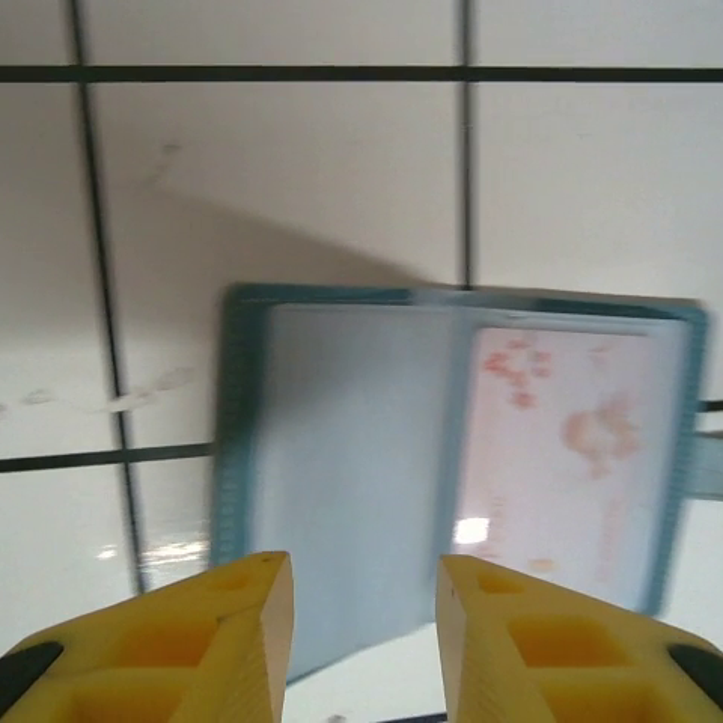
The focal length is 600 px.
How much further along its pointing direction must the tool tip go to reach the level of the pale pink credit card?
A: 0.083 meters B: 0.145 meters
A: 0.083 meters
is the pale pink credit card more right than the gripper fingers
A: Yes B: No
A: Yes
